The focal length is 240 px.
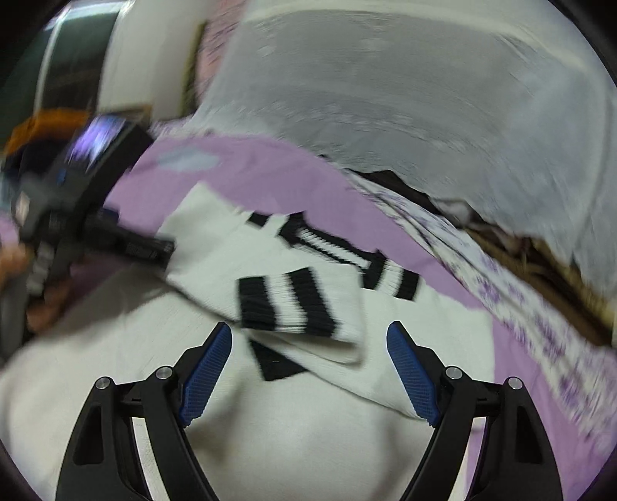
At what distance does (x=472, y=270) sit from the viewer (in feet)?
1.071

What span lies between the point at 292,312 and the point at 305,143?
728mm

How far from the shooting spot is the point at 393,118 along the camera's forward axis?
54.2 centimetres

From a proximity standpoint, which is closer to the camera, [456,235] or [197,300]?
[197,300]

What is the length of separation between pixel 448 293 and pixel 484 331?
8.4cm

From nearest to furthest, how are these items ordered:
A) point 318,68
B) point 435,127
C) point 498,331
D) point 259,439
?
point 259,439
point 498,331
point 435,127
point 318,68

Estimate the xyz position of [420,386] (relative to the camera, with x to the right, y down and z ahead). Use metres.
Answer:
(0.041, 0.046, 0.073)

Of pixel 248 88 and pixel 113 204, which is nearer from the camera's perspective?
pixel 113 204

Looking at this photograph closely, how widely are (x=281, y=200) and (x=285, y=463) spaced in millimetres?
350

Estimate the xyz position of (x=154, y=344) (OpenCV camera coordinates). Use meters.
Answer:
(-0.110, 0.058, 0.133)

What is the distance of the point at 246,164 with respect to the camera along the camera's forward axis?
1.588 feet

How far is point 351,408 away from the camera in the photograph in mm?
135

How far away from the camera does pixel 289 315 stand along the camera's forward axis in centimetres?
15.0

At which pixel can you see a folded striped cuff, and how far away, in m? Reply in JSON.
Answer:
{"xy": [285, 304], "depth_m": 0.158}

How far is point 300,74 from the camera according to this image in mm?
624

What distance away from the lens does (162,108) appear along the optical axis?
116.9 cm

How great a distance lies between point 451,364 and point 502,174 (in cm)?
49.7

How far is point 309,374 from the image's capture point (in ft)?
0.495

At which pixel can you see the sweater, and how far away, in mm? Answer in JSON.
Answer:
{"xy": [292, 424], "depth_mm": 119}
